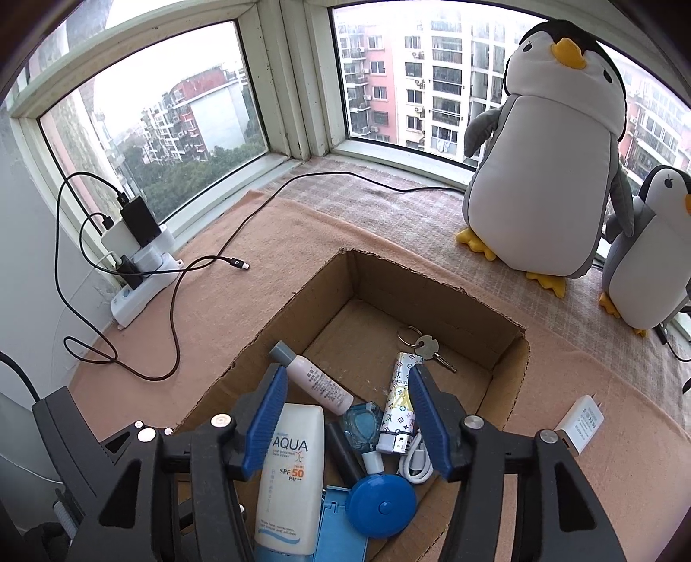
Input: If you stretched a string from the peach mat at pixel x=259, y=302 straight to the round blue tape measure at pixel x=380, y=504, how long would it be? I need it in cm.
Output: 22.6 cm.
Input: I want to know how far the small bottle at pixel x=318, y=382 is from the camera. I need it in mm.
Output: 186 mm.
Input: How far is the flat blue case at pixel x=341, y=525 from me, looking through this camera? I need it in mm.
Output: 138 mm.
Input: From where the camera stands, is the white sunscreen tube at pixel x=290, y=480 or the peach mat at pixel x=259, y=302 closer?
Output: The white sunscreen tube.
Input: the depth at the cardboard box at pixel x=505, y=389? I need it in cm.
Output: 15.4 cm.
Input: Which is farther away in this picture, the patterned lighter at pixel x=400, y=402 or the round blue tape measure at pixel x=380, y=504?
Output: The patterned lighter.
